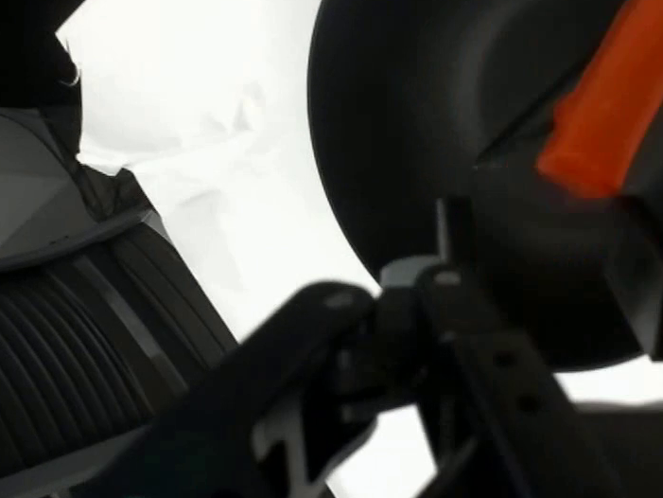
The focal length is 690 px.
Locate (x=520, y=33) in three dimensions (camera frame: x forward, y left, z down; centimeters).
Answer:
(31.2, -8.8, -10.1)

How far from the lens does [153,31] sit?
42.0cm

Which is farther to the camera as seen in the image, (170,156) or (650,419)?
(170,156)

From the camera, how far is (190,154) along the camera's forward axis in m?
0.456

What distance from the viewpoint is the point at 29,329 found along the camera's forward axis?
116.6 centimetres

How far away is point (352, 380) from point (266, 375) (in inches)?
0.83

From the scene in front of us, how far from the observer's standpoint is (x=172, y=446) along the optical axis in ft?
0.293

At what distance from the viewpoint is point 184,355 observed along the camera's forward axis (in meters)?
1.281

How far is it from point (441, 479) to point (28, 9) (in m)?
2.041

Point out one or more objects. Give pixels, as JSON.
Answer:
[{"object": "long orange plastic handle", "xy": [638, 60]}]

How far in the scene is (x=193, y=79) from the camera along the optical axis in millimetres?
433

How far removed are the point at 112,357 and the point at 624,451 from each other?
47.11 inches

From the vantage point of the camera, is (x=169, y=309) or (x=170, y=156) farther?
(x=169, y=309)

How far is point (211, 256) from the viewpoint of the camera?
0.481m

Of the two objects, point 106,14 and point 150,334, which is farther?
point 150,334

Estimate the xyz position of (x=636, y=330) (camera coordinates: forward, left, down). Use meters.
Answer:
(0.147, -0.068, 0.018)

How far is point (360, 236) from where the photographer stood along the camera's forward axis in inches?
12.64

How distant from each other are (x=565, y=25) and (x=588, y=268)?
11.0 cm
